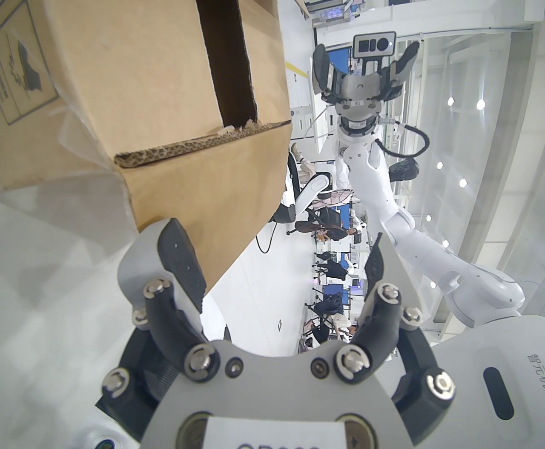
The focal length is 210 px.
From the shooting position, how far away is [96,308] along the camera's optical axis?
0.207 m

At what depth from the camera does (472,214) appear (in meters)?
6.074

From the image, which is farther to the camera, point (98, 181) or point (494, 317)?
point (494, 317)

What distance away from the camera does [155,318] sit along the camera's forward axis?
0.073 m

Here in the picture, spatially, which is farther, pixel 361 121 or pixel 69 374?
pixel 361 121

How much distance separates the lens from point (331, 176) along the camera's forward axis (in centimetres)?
189.7

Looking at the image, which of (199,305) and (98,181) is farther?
(98,181)

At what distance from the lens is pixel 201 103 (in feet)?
0.426

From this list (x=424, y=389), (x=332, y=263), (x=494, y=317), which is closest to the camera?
(x=424, y=389)

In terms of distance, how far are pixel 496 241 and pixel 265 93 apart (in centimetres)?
860.1

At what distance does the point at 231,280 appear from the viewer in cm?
180.6

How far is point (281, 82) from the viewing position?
275 mm

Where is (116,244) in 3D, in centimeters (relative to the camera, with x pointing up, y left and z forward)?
(-2.3, 18.4, 22.5)

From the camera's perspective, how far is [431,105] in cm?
577.0

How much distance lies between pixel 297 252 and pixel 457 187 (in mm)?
5840

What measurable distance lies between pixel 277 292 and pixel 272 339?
2.046 ft

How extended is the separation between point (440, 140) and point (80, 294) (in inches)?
318.61

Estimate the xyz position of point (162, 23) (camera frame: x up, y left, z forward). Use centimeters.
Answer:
(10.2, 5.9, 9.5)

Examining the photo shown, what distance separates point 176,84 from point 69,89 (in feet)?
0.182

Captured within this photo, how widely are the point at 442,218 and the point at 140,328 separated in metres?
8.446

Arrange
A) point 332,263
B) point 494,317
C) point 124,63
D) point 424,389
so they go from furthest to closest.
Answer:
point 332,263
point 494,317
point 124,63
point 424,389

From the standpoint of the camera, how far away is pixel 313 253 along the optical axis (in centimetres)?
558.5

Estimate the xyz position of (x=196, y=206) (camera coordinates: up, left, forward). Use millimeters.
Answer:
(12, 51, 128)
